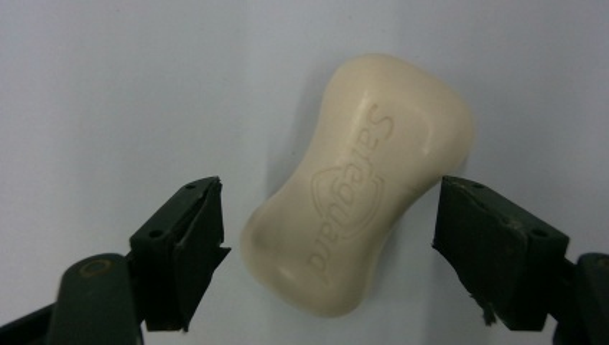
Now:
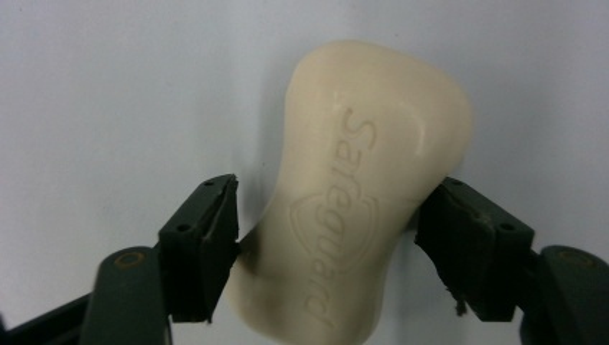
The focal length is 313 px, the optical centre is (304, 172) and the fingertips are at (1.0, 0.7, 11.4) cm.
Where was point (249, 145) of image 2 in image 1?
[281, 135]
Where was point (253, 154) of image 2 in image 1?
[285, 143]
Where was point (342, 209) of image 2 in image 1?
[354, 183]
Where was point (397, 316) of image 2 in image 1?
[389, 302]
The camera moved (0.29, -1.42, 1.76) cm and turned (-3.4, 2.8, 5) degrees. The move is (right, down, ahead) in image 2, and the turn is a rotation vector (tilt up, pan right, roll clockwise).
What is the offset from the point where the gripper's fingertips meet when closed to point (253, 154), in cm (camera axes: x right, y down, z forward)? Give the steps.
In image 1: (285, 143)
Lens distortion: small
Without the rotation = (285, 143) rotated by (3.4, -2.8, -5) degrees = (266, 126)
Disparity in y = 126 - 154 = -28 px
Pixels from centre = 126 - 172 = -46 px
Depth = (focal length * move down - pixels from centre * move ahead) / disparity = (313 * (-1.42) - (-46) * 1.76) / (-28) = (-444.46 - (-80.96)) / (-28) = -363.5 / (-28) = 13.0 cm
Right of the camera = (x - centre x) * depth / focal length = (253 - 304) * 13.0 / 313 = -2.1 cm
Down from the camera = (y - centre y) * depth / focal length = (154 - 172) * 13.0 / 313 = -0.7 cm
Offset = (right, down, depth) - fingertips = (-2.1, -0.7, 13.0) - (1.0, 0.7, 11.4) = (-3.1, -1.4, 1.6) cm
Between the fingers? no
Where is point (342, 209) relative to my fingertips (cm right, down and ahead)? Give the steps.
In image 1: (354, 183)
Lens distortion: small
Without the rotation = (354, 183) rotated by (3.4, -2.8, -5) degrees = (338, 161)
Disparity in y = 161 - 209 = -48 px
Pixels from centre = 161 - 172 = -11 px
Depth = (focal length * move down - pixels from centre * move ahead) / disparity = (313 * (-1.42) - (-11) * 1.76) / (-48) = (-444.46 - (-19.36)) / (-48) = -425.1 / (-48) = 8.9 cm
Right of the camera = (x - centre x) * depth / focal length = (342 - 304) * 8.9 / 313 = 1.1 cm
Down from the camera = (y - centre y) * depth / focal length = (209 - 172) * 8.9 / 313 = 1.1 cm
Offset = (right, down, depth) - fingertips = (1.1, 1.1, 8.9) - (1.0, 0.7, 11.4) = (0.1, 0.4, -2.5) cm
Between the fingers? yes
